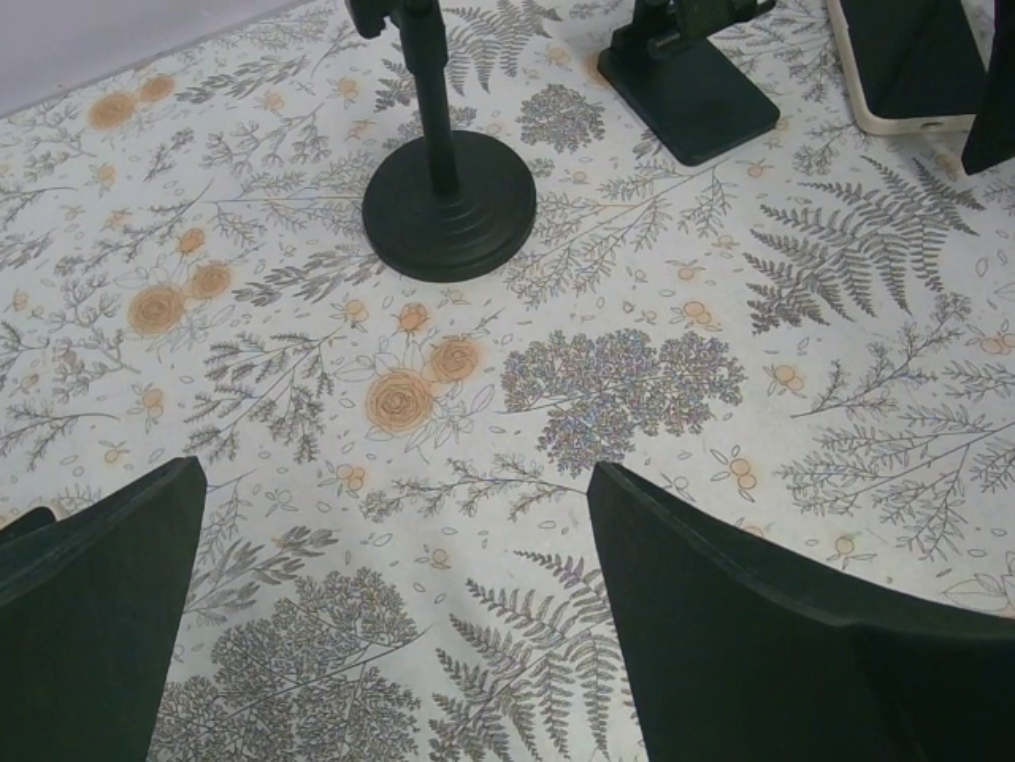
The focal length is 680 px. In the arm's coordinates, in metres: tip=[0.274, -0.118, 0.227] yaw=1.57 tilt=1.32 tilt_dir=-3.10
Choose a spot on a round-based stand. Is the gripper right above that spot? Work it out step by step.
Round-based stand: at (441, 237)
Going straight down, the gripper lands at: (474, 610)
Error right in the image ≈ -0.009 m
Error up in the image ≈ 0.220 m
Image right, in the arm's axes = (cos(yaw), sin(yaw)) = (cos(1.57), sin(1.57)) = (0.001, 1.000)
Image up, in the arm's axes = (-sin(yaw), cos(yaw)) = (-1.000, 0.001)
Move = error right × image right + error up × image up = -0.009 × (0.001, 1.000) + 0.220 × (-1.000, 0.001) = (-0.220, -0.009) m
New position = tip + move = (0.274, -0.118) + (-0.220, -0.009) = (0.054, -0.127) m
Length of the move = √((-0.220)² + (-0.009)²) = 0.220 m
Lined up (within 0.02 m)? 0.220 ≥ 0.02, so no
